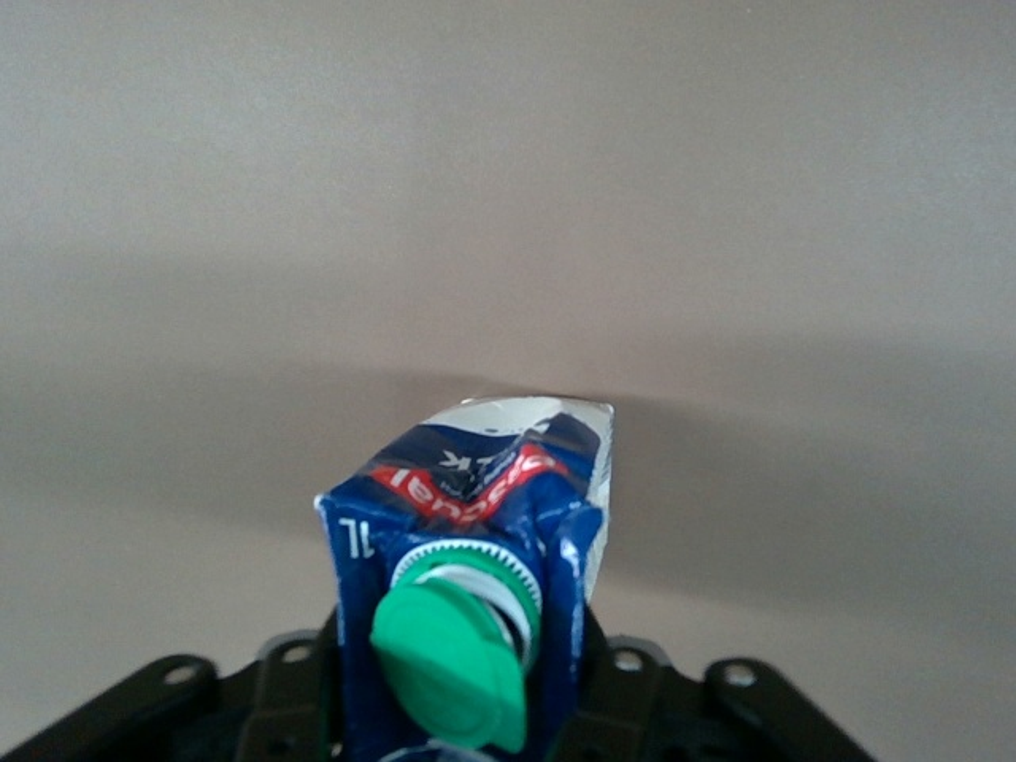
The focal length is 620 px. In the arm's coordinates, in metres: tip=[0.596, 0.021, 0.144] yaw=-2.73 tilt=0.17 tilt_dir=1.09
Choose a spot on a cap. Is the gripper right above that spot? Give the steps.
Cap: at (453, 659)
Spot straight below the gripper: (471, 607)
Error right in the picture ~ 0.007 m (as if seen from straight overhead; perspective puts the point's pixel left of the landing spot)
Error up in the picture ~ 0.024 m (as if seen from straight overhead; perspective puts the point's pixel below the landing spot)
Picture right, in the arm's axes = (cos(yaw), sin(yaw)) = (cos(-2.73), sin(-2.73)) = (-0.916, -0.400)
Picture up, in the arm's axes = (-sin(yaw), cos(yaw)) = (0.400, -0.916)
Move = error right * picture right + error up * picture up = 0.007 * (-0.916, -0.400) + 0.024 * (0.400, -0.916) = (0.003, -0.025) m
Target = tip + move = (0.596, 0.021) + (0.003, -0.025) = (0.599, -0.004) m
Length of the move = sqrt(0.003**2 + (-0.025)**2) = 0.025 m
Lined up (within 0.02 m)? 0.025 >= 0.02, so no
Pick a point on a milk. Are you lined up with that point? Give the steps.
Milk: at (477, 492)
Spot straight below the gripper: (471, 607)
Error right in the picture ~ 0.007 m
Error up in the picture ~ 0.043 m
Picture right, in the arm's axes = (cos(yaw), sin(yaw)) = (cos(-2.73), sin(-2.73)) = (-0.916, -0.400)
Picture up, in the arm's axes = (-sin(yaw), cos(yaw)) = (0.400, -0.916)
Move = error right * picture right + error up * picture up = 0.007 * (-0.916, -0.400) + 0.043 * (0.400, -0.916) = (0.011, -0.042) m
Target = tip + move = (0.596, 0.021) + (0.011, -0.042) = (0.607, -0.021) m
Length of the move = sqrt(0.011**2 + (-0.042)**2) = 0.043 m
Lined up (within 0.02 m)? 0.043 >= 0.02, so no
